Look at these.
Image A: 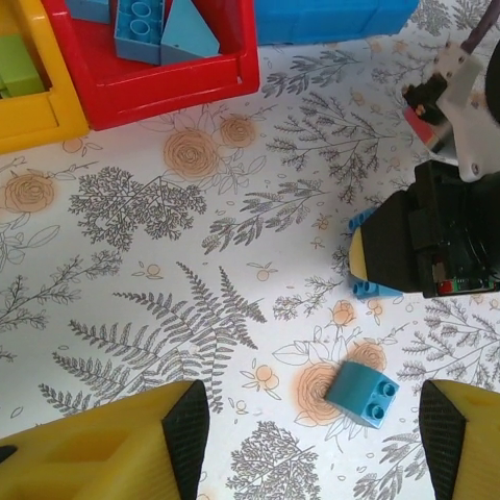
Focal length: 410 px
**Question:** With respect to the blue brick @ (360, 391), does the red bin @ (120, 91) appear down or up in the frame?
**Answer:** up

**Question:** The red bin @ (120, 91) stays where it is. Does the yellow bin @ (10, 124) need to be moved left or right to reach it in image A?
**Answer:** right

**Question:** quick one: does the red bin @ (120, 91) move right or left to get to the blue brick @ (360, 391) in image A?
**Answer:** right

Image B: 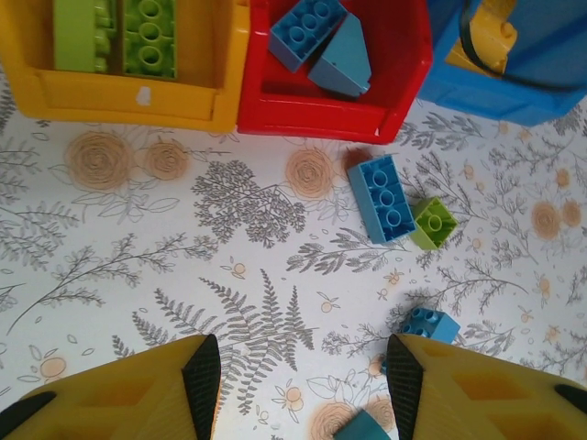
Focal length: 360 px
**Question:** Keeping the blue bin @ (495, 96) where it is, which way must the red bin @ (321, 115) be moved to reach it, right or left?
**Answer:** right

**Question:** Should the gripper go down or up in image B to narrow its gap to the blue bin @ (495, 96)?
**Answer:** up

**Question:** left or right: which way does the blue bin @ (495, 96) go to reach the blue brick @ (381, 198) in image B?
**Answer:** left

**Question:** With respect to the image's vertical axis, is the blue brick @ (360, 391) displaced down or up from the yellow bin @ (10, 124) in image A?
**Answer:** down

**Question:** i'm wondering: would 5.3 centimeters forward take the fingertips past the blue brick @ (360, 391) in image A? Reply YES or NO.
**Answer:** NO

